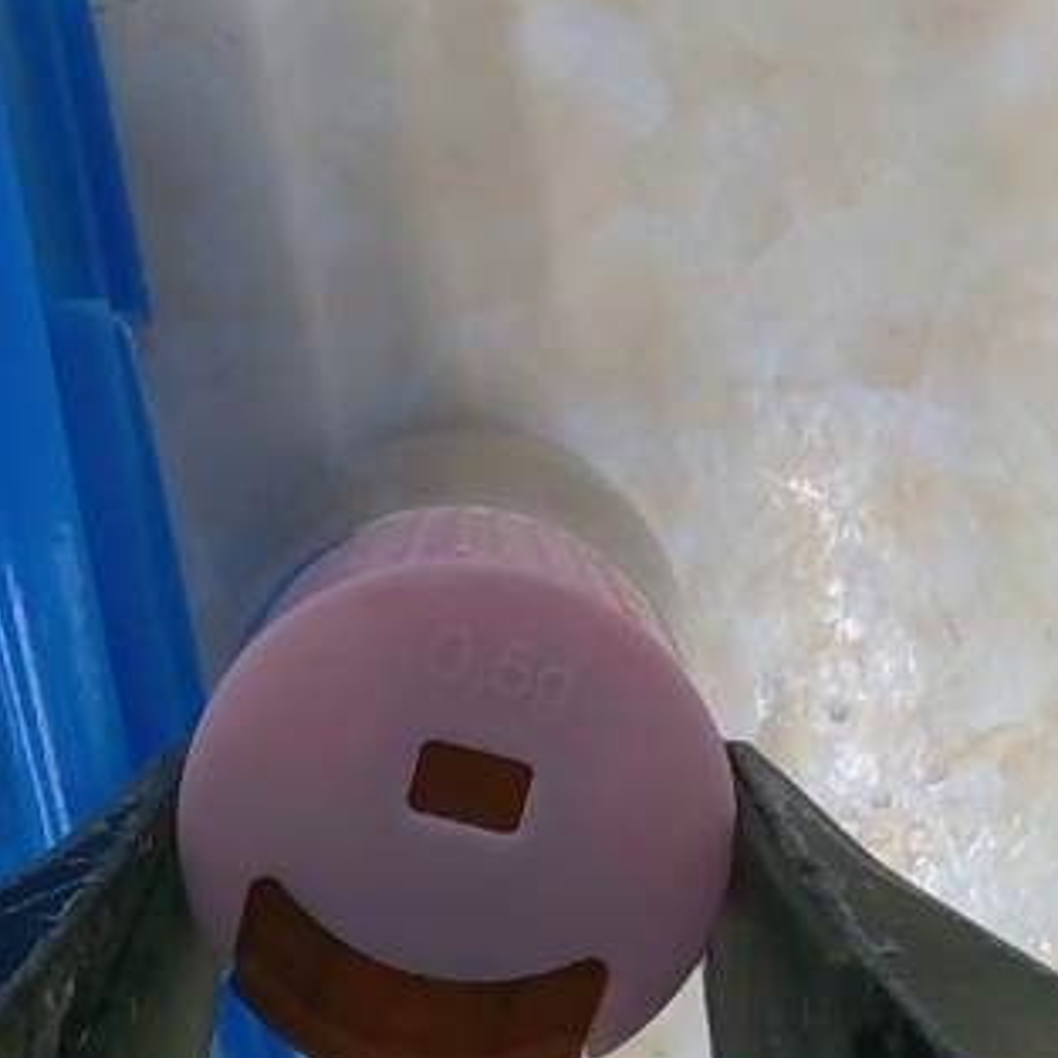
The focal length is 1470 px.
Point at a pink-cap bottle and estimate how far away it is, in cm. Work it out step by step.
Location: (454, 775)
Edge pixels: (238, 657), (719, 897)
Size in pixels = sqrt((719 - 238)**2 + (897 - 657)**2) = 538 px
Actual size ~ 4.3 cm
Depth = focal length * actual size / size in pixels = 1470 * 4.3 / 538 = 11.7 cm
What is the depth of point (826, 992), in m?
0.089
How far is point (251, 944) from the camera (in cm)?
11.9
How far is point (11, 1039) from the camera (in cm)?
7.8
